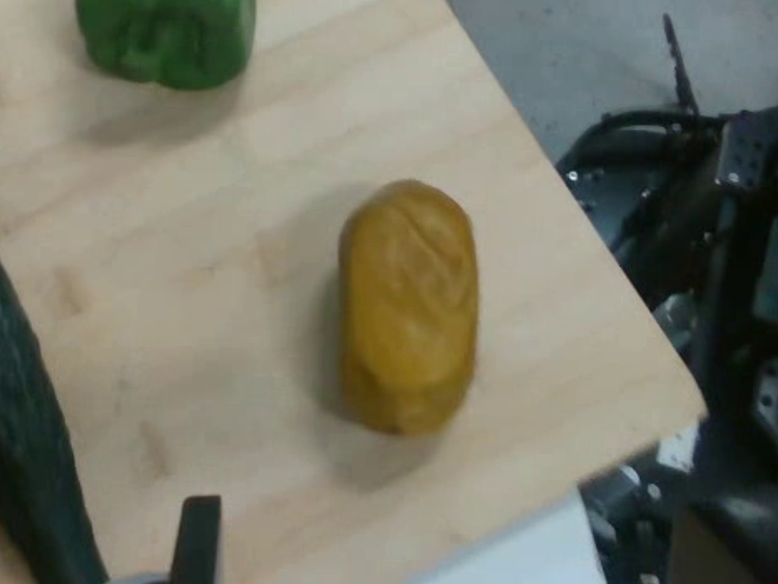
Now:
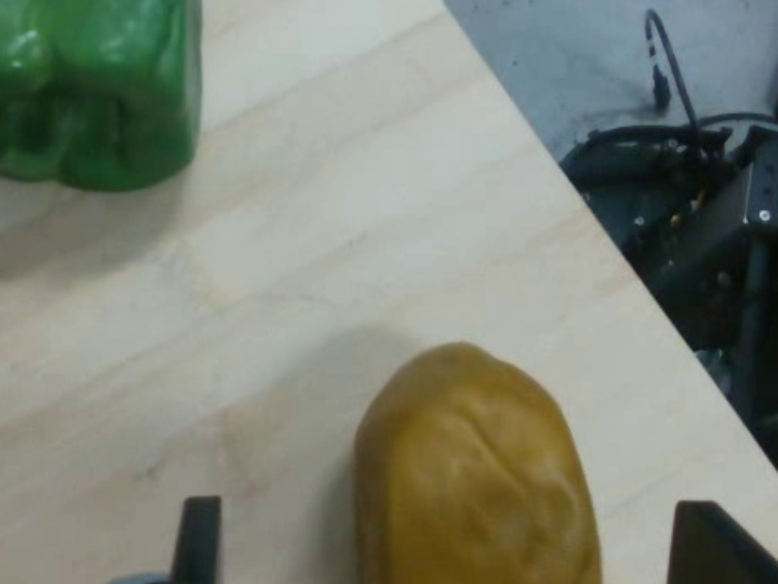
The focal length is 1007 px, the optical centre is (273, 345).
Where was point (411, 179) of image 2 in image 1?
[396, 89]
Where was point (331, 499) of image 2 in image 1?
[327, 291]
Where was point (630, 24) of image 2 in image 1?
[660, 31]
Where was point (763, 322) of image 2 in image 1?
[728, 265]
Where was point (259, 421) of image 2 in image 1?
[283, 240]
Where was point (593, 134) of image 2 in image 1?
[606, 117]
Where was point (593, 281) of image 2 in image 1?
[517, 159]
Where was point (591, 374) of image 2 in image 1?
[510, 220]
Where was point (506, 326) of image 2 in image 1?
[454, 187]
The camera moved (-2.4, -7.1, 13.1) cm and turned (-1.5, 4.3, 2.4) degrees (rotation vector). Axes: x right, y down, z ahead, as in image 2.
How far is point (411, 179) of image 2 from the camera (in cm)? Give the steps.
Same point in image 1: (396, 89)
Lens distortion: small
Corrected for the turn = (396, 89) rotated by (1.5, -4.3, -2.4) degrees = (309, 59)
Parallax in y = 59 - 179 = -120 px
Pixels from centre = 59 - 345 = -286 px
Depth = (focal length · move down - pixels from centre · move ahead) / parallax = (1007 · (-7.1) - (-286) · 13.1) / (-120) = (-7149.7 - (-3746.6)) / (-120) = -3403.1 / (-120) = 28.4 cm
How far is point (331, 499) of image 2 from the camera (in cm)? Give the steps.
Same point in image 1: (327, 291)
Lens distortion: small
Corrected for the turn = (327, 291) rotated by (1.5, -4.3, -2.4) degrees = (249, 264)
Parallax in y = 264 - 499 = -235 px
Pixels from centre = 264 - 345 = -81 px
Depth = (focal length · move down - pixels from centre · move ahead) / parallax = (1007 · (-7.1) - (-81) · 13.1) / (-235) = (-7149.7 - (-1061.1)) / (-235) = -6088.6 / (-235) = 25.9 cm
